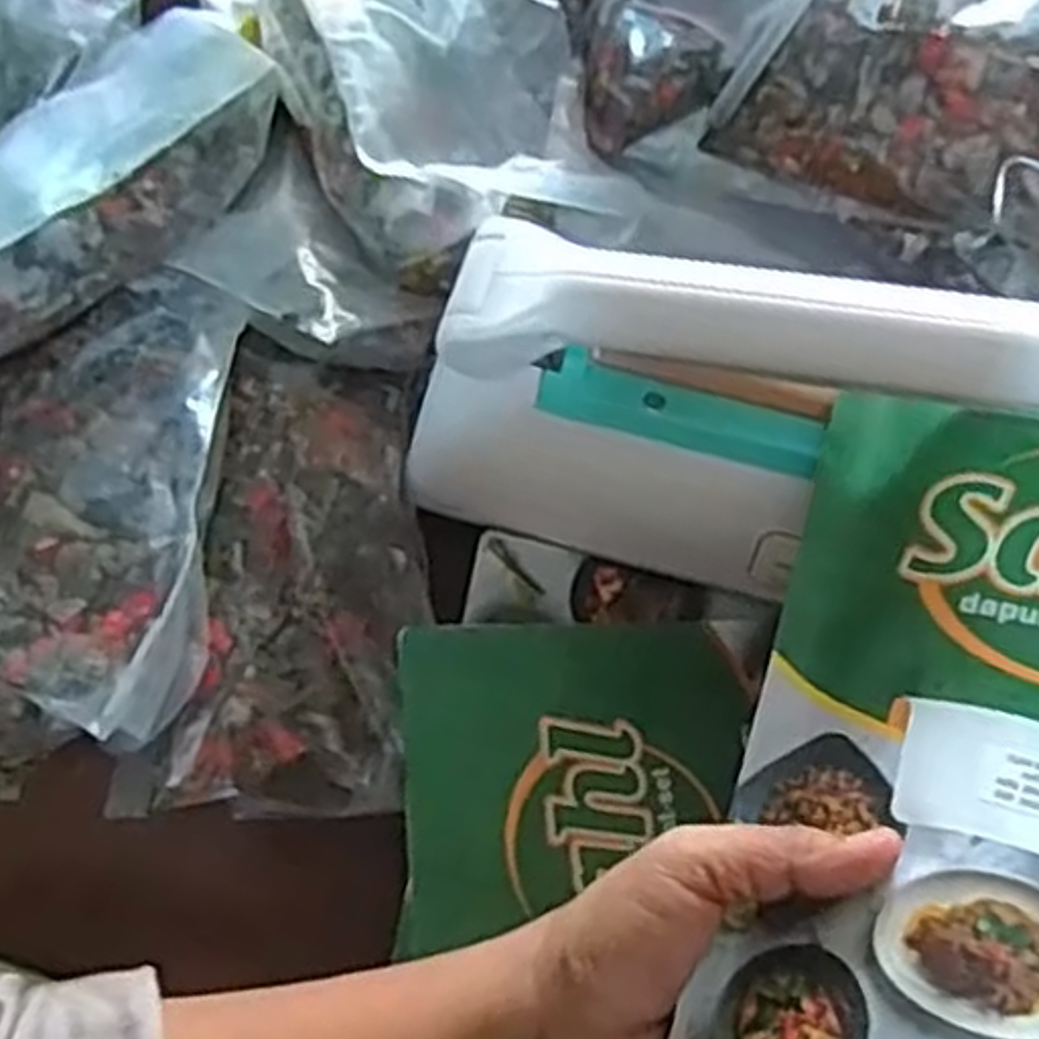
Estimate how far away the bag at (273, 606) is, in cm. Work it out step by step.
Edges: (373, 371), (246, 817)
Physical span: about 16.0 cm
Span in the image = sqrt((373 - 246)^2 + (817 - 371)^2) = 464 px
Focal length: about 1310 px
Depth = focal length * physical span / span in the image = 1310 * 16.0 / 464 = 45.2 cm
